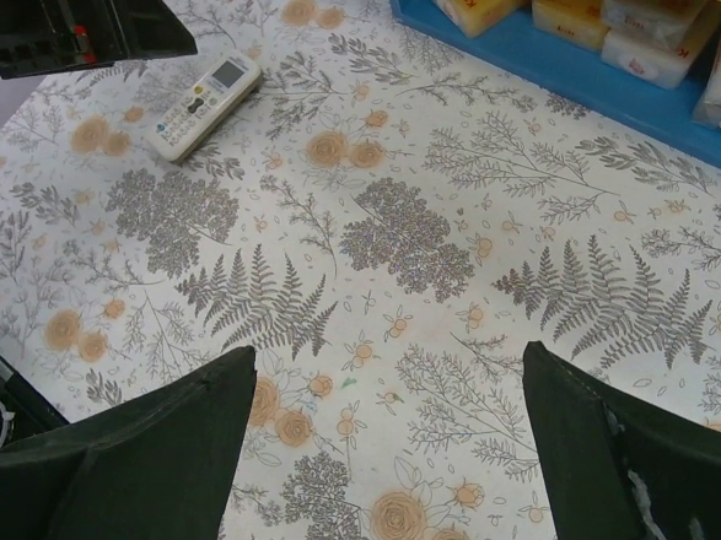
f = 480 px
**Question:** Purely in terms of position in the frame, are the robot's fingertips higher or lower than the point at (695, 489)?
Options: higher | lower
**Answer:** higher

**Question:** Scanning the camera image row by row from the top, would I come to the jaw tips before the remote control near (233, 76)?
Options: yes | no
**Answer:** no

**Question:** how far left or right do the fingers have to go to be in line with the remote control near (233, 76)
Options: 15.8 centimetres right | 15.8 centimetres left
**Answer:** 15.8 centimetres left

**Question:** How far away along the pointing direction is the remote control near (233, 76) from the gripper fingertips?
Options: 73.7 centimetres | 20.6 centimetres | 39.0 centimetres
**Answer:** 39.0 centimetres

